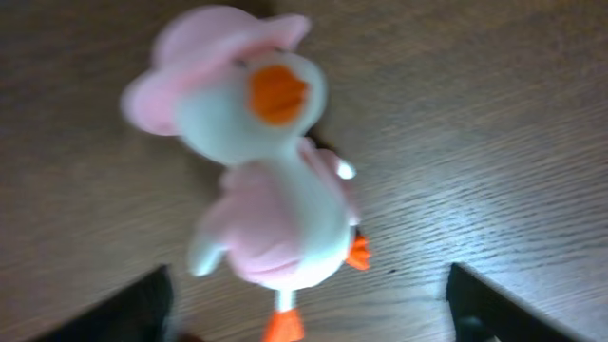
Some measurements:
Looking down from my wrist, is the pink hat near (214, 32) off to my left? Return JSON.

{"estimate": true}

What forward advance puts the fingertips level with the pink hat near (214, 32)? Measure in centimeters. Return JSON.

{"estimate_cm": 2.5}

